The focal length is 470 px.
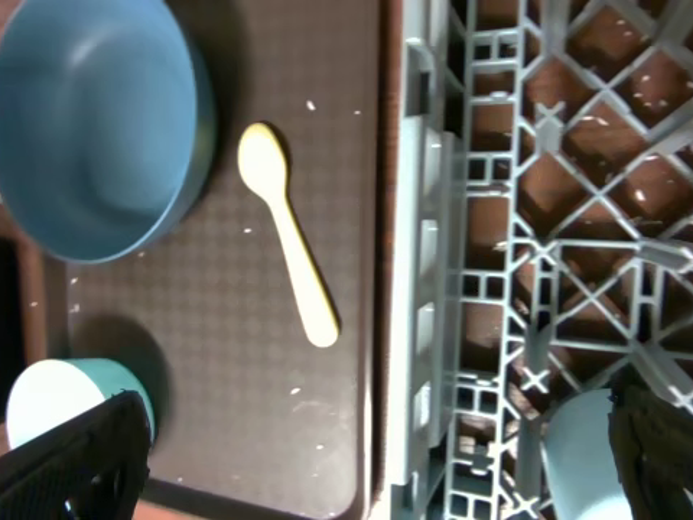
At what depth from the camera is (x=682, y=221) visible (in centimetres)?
22.4

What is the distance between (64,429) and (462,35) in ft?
0.849

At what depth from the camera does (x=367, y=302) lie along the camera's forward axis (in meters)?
0.305

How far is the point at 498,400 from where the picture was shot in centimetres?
26.5

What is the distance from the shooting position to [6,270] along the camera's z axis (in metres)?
0.431

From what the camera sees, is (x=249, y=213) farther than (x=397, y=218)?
Yes

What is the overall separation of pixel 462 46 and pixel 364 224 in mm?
120

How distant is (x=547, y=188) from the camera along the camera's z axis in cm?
25.8

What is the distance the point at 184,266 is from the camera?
0.364 metres

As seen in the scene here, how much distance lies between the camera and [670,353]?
230mm

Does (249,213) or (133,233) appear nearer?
(249,213)

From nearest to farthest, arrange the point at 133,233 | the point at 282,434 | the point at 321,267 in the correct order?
the point at 321,267
the point at 282,434
the point at 133,233

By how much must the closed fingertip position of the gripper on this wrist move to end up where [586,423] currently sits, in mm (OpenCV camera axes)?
(109, 43, 121)

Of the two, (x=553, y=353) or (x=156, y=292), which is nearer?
(x=553, y=353)

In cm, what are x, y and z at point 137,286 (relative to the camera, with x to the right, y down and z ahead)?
(-16.6, 2.1, 38.3)

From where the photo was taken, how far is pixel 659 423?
0.255ft

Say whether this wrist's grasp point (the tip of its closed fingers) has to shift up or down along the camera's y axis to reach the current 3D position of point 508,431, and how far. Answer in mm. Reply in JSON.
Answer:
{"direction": "down", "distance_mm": 68}

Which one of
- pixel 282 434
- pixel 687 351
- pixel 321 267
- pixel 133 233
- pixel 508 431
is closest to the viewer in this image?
pixel 687 351

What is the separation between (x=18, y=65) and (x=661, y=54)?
434 millimetres

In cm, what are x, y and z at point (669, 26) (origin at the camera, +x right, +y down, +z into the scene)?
(15.6, -11.3, 21.6)

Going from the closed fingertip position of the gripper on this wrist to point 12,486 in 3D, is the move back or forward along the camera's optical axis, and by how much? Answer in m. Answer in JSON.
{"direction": "back", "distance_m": 0.032}

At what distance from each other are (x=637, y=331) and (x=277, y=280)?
0.223 m

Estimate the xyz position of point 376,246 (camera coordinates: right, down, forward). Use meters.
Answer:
(0.020, -0.009, 0.302)

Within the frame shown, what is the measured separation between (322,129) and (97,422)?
0.844 feet

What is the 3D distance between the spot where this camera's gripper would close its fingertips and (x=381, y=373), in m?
0.214

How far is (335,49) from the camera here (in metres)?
0.303

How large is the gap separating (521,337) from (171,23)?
0.285 m
